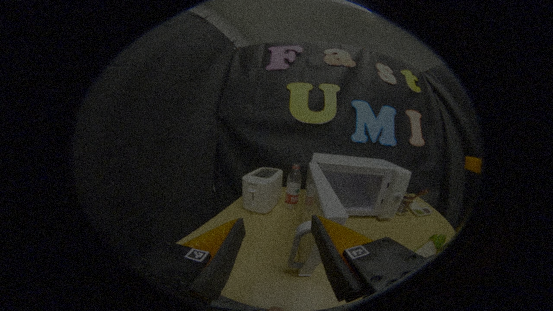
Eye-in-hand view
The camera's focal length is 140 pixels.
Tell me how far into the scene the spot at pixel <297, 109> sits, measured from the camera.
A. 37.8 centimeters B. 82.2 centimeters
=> B
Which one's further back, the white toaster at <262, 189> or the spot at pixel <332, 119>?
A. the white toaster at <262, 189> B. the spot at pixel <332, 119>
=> B
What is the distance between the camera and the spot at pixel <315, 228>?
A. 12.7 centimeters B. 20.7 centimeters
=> A
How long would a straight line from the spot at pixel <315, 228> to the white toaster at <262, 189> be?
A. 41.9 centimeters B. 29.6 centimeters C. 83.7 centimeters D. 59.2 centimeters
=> A
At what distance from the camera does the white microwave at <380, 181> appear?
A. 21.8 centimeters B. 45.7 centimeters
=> B
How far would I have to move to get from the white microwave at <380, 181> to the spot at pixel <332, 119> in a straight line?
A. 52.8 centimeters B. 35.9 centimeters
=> A
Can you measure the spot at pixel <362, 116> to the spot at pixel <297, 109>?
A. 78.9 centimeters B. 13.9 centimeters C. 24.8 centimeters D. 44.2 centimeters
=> D
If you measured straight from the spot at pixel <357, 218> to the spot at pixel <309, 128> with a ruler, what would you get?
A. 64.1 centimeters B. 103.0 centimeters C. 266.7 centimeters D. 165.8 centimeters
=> A
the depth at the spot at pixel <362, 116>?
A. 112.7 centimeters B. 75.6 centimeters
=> B
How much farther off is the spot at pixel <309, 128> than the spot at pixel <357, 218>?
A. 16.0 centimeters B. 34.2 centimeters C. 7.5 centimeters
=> B
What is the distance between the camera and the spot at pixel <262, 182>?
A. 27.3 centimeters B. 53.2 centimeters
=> B
